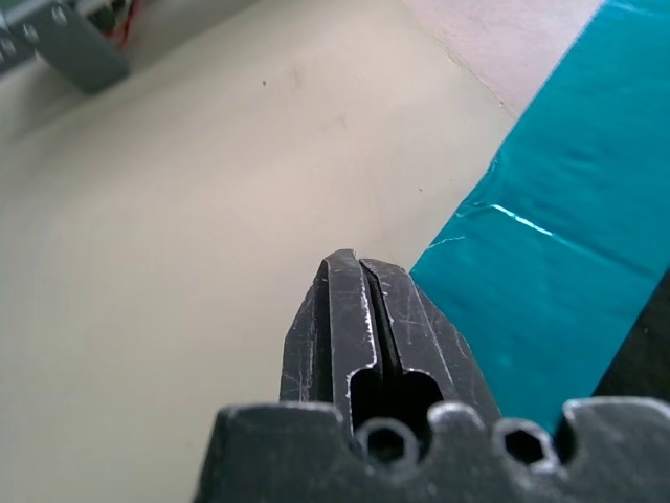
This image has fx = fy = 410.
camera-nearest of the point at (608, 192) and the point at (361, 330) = point at (361, 330)
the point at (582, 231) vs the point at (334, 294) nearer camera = point at (334, 294)
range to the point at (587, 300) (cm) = 9.0
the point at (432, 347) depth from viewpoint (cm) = 6.5
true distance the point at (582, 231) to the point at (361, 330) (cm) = 6.5
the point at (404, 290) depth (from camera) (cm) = 7.6
